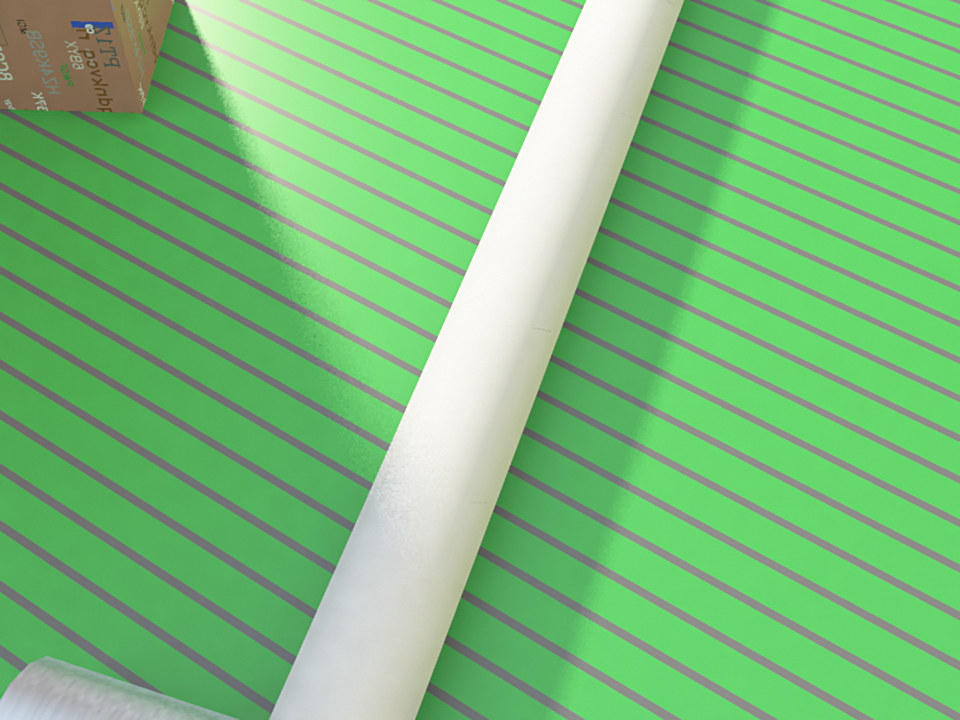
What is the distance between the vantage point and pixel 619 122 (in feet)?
1.06

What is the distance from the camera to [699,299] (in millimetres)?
317

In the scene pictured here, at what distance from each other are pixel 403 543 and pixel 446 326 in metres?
0.06

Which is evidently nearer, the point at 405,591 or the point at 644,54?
the point at 405,591

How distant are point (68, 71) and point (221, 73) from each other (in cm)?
4.2

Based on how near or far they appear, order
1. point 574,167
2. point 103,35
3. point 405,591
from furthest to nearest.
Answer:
point 103,35
point 574,167
point 405,591

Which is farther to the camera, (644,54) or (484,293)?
(644,54)

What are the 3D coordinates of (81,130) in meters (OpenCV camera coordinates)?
(-0.106, -0.061, 0.352)

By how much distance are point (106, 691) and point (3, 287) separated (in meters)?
0.12

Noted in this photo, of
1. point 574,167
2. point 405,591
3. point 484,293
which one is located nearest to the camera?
point 405,591

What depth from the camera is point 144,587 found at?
0.27 m

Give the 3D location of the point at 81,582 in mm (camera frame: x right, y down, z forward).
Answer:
(-82, 46, 273)

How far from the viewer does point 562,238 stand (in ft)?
0.98

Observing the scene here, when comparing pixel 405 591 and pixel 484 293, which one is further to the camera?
pixel 484 293

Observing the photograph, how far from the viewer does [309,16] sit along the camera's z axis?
379 mm

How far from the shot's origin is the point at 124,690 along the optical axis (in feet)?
0.77

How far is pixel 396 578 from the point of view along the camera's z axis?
0.804ft

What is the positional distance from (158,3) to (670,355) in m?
0.18

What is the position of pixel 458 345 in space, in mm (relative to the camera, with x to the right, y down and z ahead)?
(-5, -3, 278)

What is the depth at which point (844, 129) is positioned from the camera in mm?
351

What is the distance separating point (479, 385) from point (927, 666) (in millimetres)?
105

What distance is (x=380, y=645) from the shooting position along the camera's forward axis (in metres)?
0.24

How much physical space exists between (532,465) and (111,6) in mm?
155
